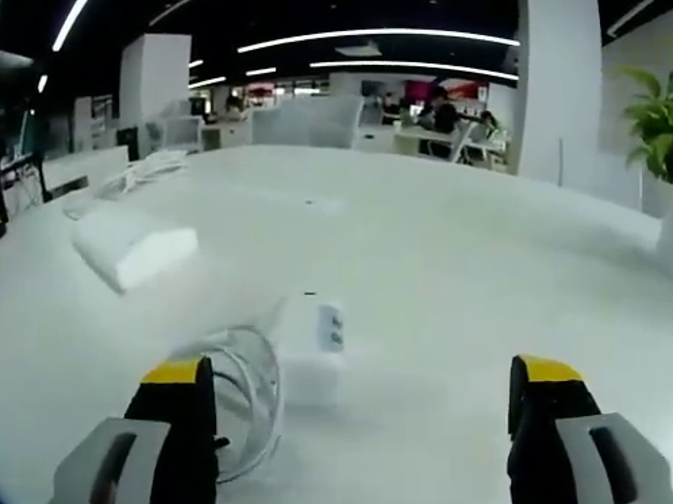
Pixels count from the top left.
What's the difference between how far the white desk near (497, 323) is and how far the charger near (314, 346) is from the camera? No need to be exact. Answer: 2 in
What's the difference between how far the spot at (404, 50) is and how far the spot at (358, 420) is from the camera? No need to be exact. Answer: 136 in
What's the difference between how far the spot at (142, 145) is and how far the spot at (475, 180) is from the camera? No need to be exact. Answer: 105 in
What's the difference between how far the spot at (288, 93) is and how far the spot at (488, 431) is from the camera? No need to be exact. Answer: 173 in
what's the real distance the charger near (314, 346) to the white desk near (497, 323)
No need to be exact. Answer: 5 in
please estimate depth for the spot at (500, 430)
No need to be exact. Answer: 4 in
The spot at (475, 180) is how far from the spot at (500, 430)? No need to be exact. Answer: 24 in
